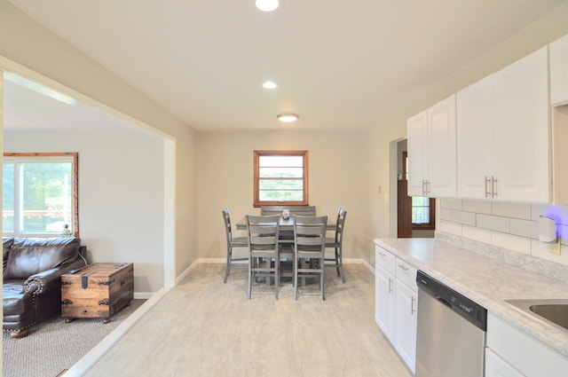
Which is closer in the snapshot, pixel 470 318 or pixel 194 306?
pixel 470 318

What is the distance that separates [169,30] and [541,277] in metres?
2.72

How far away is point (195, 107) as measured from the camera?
345 cm

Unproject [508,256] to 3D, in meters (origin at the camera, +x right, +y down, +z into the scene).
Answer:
(1.52, 0.46, 1.82)

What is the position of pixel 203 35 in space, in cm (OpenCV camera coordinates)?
(-54, -103, 179)

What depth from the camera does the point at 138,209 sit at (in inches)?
165

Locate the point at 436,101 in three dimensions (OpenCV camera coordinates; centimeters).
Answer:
(150, -86, 264)

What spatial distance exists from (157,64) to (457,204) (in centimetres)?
286

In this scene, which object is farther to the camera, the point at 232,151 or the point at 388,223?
the point at 232,151

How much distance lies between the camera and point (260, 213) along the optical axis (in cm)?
490

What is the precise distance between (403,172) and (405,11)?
3.77 meters

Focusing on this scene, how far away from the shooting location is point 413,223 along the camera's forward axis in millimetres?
5422

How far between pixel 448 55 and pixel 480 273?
1607 mm

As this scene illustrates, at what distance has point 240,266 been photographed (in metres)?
4.76

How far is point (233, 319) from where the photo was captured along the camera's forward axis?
9.41 ft

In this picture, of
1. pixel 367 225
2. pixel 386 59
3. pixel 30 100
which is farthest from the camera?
pixel 367 225

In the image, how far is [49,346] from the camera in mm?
2793

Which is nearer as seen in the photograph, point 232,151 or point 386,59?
point 386,59

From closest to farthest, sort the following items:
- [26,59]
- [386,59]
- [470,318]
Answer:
[470,318] < [26,59] < [386,59]

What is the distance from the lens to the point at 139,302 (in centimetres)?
404

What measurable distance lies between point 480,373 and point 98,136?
5133 millimetres

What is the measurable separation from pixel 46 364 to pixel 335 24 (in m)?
3.77

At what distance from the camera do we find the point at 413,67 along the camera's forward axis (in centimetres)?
228
